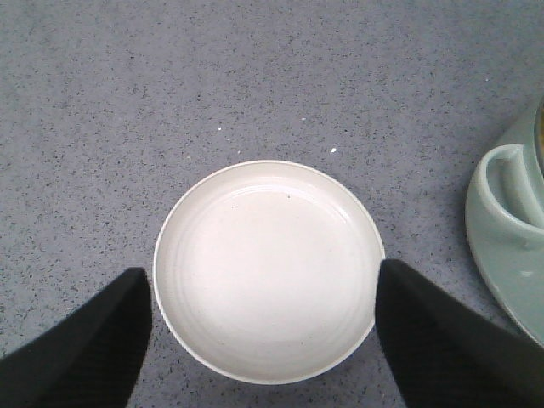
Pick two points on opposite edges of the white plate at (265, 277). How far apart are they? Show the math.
Actual size ~ 19.3 cm
Endpoints: (249, 382), (284, 162)
Apparent size = sqrt((284 - 249)**2 + (382 - 162)**2) = 223 px
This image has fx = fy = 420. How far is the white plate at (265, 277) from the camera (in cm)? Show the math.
Depth = focal length * actual size / apparent size = 420 * 19.3 / 223 = 36.3 cm
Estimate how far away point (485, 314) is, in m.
0.360
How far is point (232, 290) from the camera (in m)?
0.360
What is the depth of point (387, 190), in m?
0.421
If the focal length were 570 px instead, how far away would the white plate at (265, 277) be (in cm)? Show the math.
Depth = focal length * actual size / apparent size = 570 * 19.3 / 223 = 49.3 cm
